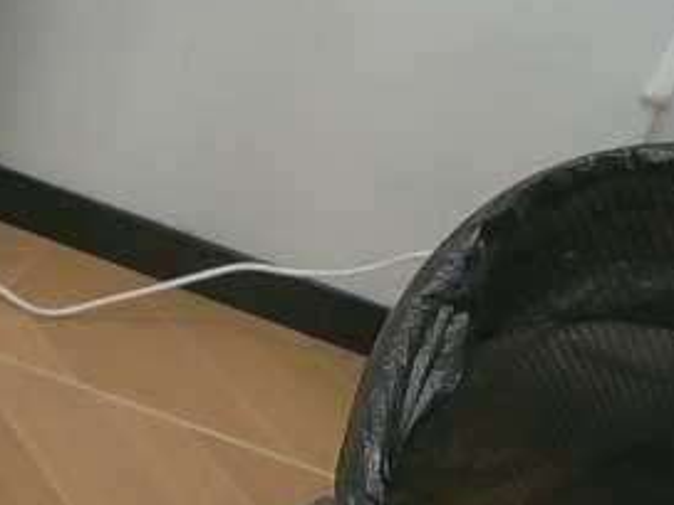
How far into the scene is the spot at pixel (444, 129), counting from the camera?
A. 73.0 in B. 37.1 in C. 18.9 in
B.

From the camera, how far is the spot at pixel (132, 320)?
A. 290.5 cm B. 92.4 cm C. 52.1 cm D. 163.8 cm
B.

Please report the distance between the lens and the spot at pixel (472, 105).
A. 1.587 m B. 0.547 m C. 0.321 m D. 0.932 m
D.

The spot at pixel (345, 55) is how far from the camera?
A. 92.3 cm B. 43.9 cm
A.

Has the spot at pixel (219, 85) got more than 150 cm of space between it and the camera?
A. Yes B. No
B.

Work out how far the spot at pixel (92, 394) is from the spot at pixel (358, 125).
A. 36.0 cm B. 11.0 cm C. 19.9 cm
A.

